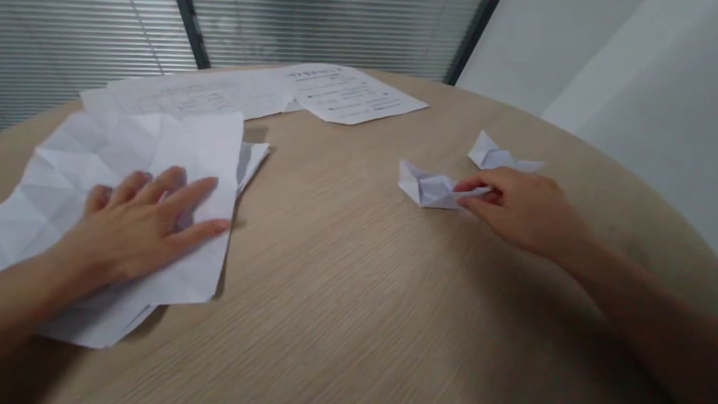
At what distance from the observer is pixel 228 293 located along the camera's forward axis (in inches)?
9.35

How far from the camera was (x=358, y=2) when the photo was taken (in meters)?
0.977

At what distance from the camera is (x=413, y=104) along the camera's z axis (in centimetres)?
51.9

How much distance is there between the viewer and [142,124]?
332 mm

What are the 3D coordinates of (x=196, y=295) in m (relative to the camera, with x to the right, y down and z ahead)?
(-0.126, 0.095, 0.224)

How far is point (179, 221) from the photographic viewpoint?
0.269 meters

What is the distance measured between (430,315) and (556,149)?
0.379m

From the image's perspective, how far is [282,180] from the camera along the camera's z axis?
33.9cm

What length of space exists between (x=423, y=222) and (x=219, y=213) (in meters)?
0.211

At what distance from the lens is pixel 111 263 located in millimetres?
204

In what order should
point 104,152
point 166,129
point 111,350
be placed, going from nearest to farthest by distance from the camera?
point 111,350, point 104,152, point 166,129

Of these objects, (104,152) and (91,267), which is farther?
(104,152)

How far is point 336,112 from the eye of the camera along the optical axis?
46.4 centimetres

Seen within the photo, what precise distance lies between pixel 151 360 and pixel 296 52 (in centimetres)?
141.1

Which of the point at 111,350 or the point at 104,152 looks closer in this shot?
the point at 111,350

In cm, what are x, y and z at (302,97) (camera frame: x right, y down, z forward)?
(-9.9, -24.1, 48.8)

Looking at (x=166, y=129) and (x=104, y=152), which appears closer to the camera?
(x=104, y=152)

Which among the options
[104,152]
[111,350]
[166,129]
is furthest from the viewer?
[166,129]

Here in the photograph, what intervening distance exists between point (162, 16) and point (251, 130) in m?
0.960

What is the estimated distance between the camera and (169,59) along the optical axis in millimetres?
998

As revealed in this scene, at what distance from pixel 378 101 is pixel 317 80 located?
14.2 cm

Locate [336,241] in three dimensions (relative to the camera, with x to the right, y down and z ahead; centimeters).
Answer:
(-2.3, 5.0, 29.1)

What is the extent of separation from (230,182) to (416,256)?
0.217m
